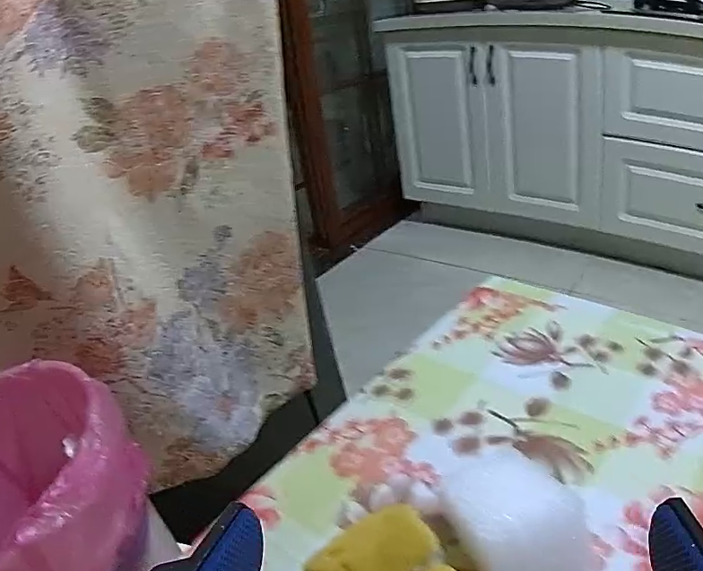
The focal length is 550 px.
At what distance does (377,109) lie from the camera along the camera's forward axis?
7.045 ft

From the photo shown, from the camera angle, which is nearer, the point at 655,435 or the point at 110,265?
the point at 655,435

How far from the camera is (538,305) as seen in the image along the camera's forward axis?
45.2cm

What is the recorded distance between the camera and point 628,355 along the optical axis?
0.375m

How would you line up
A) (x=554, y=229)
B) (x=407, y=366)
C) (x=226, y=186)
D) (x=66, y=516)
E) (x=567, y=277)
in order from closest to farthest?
(x=66, y=516) < (x=407, y=366) < (x=226, y=186) < (x=567, y=277) < (x=554, y=229)

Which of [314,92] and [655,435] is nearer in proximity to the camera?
[655,435]

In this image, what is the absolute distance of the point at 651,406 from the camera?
0.324 metres

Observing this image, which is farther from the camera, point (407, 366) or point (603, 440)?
point (407, 366)

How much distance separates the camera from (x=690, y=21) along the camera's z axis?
1.117 metres

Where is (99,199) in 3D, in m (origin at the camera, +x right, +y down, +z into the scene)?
(-0.229, -0.083, 0.461)

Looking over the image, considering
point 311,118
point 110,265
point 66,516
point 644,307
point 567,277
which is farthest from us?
point 311,118

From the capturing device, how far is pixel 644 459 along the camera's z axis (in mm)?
289

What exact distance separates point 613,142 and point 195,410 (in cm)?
137.9

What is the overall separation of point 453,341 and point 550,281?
1270 mm

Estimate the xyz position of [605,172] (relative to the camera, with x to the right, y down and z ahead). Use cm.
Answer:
(73.5, -35.6, 149.8)

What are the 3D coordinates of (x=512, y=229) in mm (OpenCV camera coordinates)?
(548, -200, 1853)

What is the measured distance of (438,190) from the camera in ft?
6.454

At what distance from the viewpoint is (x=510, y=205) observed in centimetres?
178.3

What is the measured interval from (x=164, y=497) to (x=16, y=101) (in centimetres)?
43.5

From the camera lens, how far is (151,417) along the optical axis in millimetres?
513

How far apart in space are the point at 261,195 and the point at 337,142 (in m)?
1.526

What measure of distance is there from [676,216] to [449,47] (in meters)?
0.876

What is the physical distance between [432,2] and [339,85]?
480 mm
